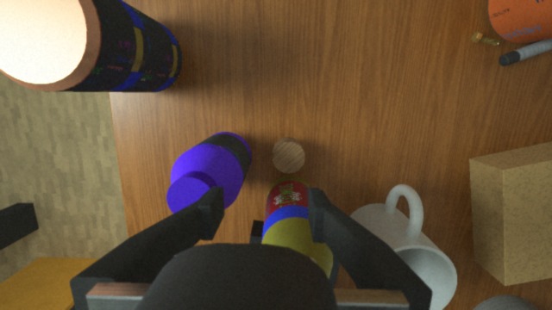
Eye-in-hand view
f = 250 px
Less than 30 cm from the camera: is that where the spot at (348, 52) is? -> Yes.
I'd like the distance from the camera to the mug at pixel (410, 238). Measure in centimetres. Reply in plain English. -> The depth of the mug at pixel (410, 238) is 21.0 cm.
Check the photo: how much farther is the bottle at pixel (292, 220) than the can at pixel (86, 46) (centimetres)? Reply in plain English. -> Subtracting the depth of the can at pixel (86, 46) from that of the bottle at pixel (292, 220) gives 4.7 cm.
